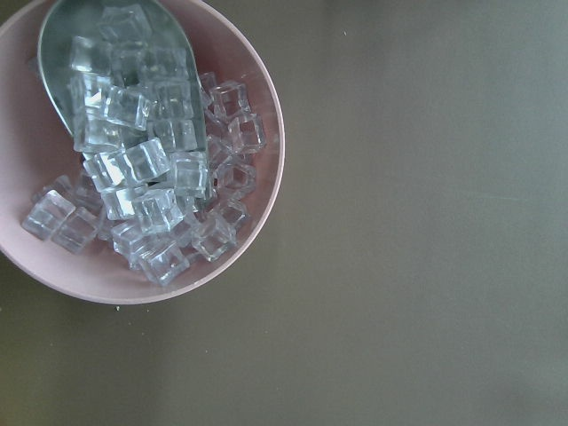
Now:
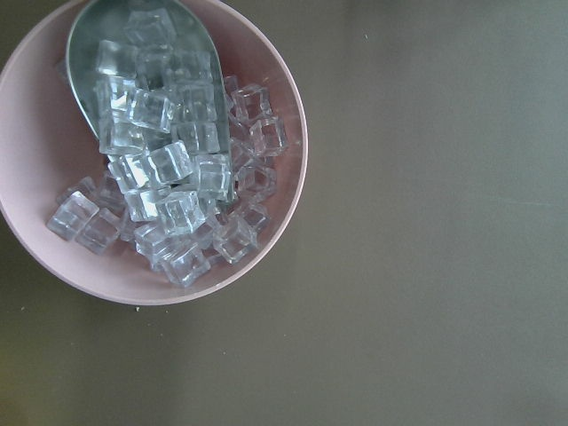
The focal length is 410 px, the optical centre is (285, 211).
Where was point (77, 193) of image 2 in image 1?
[53, 192]
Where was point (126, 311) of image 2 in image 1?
[106, 310]
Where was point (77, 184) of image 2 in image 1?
[53, 182]
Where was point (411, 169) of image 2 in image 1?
[390, 165]
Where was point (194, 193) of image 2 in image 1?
[171, 190]
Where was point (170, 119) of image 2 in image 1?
[146, 116]
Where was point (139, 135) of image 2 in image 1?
[115, 132]
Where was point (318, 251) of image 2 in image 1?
[299, 248]
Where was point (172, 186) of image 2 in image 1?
[149, 184]
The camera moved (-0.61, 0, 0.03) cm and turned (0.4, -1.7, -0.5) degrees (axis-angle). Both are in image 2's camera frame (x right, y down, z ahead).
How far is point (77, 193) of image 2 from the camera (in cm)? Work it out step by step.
Same point in image 1: (53, 192)
Lens distortion: small
Without the rotation = (53, 192) rotated by (-0.4, 1.7, 0.5) degrees = (69, 193)
Disparity in x = 69 - 77 = -8 px, too small to triangulate
Estimated depth: about 28.7 cm
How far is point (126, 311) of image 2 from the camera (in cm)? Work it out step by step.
Same point in image 1: (106, 310)
Lens distortion: small
Without the rotation = (106, 310) rotated by (-0.4, 1.7, 0.5) degrees = (119, 310)
Disparity in x = 119 - 126 = -7 px, too small to triangulate
Estimated depth: about 35.5 cm
